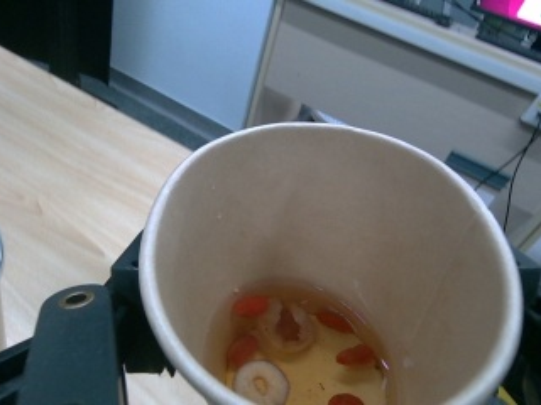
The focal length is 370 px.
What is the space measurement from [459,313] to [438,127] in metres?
1.333

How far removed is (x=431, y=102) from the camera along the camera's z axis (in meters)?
1.234

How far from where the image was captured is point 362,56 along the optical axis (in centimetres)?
127.8

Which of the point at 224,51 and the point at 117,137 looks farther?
the point at 224,51

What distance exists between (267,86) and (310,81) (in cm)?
18.9

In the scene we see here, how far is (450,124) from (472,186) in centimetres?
23.7

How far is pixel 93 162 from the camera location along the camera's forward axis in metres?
0.389

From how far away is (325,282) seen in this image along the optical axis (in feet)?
0.435

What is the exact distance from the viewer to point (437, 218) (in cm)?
8.8

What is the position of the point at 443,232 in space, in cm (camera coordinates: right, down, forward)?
(4.1, 0.7, 8.7)

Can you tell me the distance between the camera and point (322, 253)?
126mm

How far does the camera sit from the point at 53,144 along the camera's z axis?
15.59 inches

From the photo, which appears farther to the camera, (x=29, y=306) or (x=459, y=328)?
(x=29, y=306)

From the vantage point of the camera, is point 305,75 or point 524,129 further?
point 305,75

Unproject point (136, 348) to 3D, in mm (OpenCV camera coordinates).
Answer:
(-27, 29, 74)

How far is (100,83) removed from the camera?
1.780 metres

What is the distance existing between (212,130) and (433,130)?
3.075ft

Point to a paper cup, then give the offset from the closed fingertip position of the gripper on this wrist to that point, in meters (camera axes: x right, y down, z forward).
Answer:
[332,270], offset (0.011, 0.017, 0.016)
